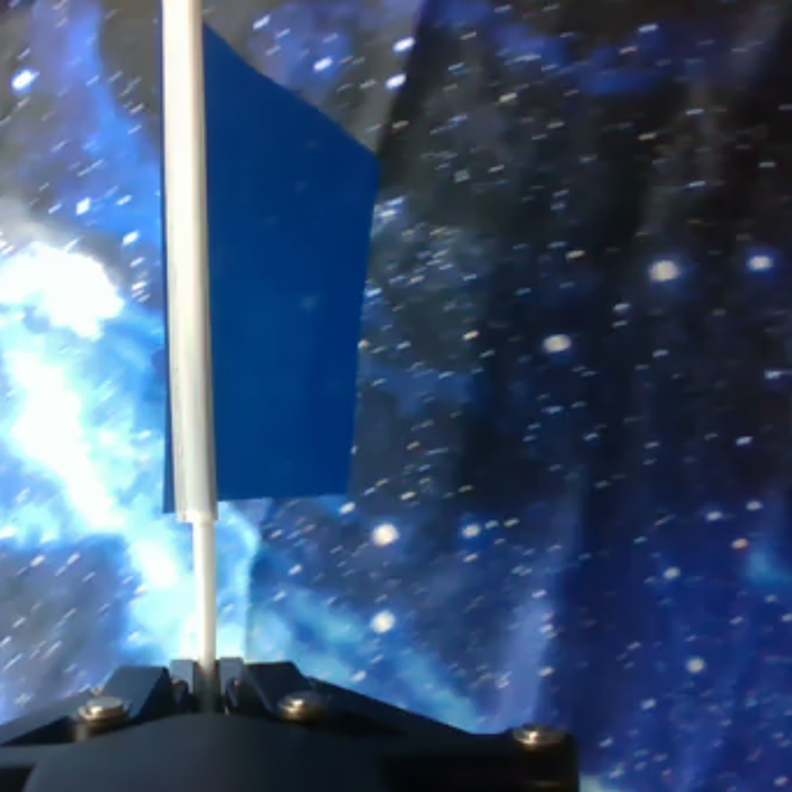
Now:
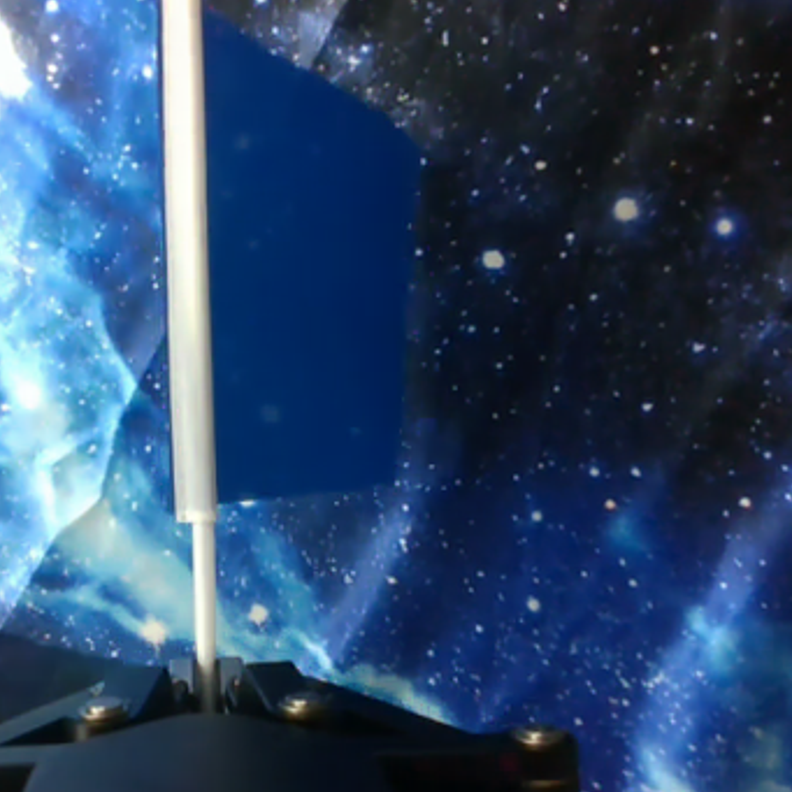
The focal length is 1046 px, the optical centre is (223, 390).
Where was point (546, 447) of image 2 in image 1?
[661, 503]
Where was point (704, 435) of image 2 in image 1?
out of view
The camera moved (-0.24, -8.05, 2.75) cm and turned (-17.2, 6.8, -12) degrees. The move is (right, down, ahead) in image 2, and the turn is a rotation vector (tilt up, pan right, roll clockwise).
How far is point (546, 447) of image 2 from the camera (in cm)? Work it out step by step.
Match in image 1: (661, 503)
Lens distortion: small
Without the rotation = (661, 503) rotated by (17.2, -6.8, 12) degrees = (523, 263)
Disparity in y = 263 - 447 = -184 px
Pixels from centre = 263 - 390 = -127 px
Depth = (focal length · move down - pixels from centre · move ahead) / disparity = (1046 · (-8.05) - (-127) · 2.75) / (-184) = (-8420.3 - (-349.25)) / (-184) = -8071.05 / (-184) = 43.9 cm
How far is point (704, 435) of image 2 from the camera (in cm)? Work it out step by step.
Match in image 1: out of view, so can't triangulate
Depth by eye ≈ 42.5 cm
